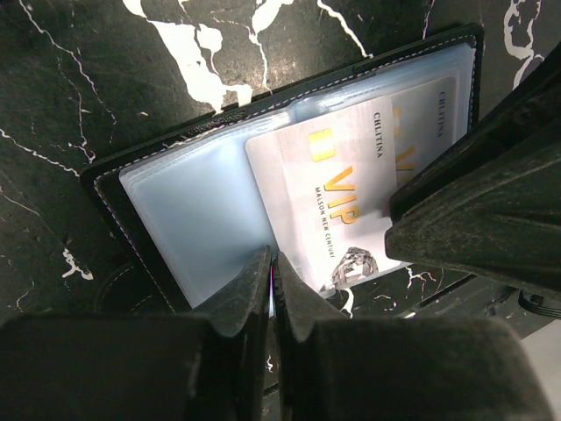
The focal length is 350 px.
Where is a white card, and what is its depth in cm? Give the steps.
Pixel: (324, 170)
Opposite edges: (270, 221), (395, 180)
Size in pixels = sqrt((395 - 270)^2 + (221 - 180)^2) = 132 px
Real size: about 5.5 cm
Depth = focal length * real size / size in pixels = 350 * 5.5 / 132 = 14.6 cm
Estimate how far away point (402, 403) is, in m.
0.029
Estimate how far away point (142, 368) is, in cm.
3.1
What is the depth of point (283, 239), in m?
0.144
